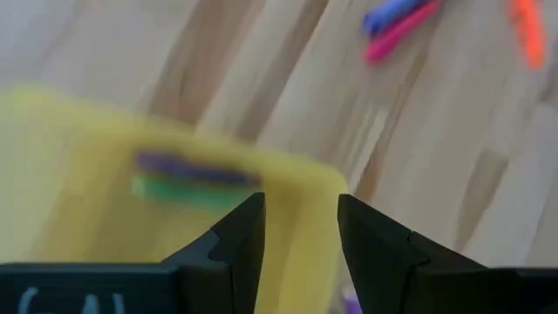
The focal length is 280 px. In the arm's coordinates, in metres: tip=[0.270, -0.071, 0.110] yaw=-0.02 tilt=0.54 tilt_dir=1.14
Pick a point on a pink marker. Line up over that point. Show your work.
Pink marker: pixel (382, 46)
Going straight down, the gripper lands at: (261, 204)
Offset right in the picture ≈ 0.098 m
Offset up in the picture ≈ 0.131 m
Picture right, in the arm's axes = (cos(yaw), sin(yaw)) = (cos(-0.02), sin(-0.02)) = (1.000, -0.020)
Picture up, in the arm's axes = (-sin(yaw), cos(yaw)) = (0.020, 1.000)
Move = offset right × picture right + offset up × picture up = 0.098 × (1.000, -0.020) + 0.131 × (0.020, 1.000) = (0.101, 0.129) m
Target = tip + move = (0.270, -0.071) + (0.101, 0.129) = (0.371, 0.058) m
Length of the move = √(0.101² + 0.129²) = 0.164 m
Already lined up (within 0.02 m)? 0.164 ≥ 0.02, so no
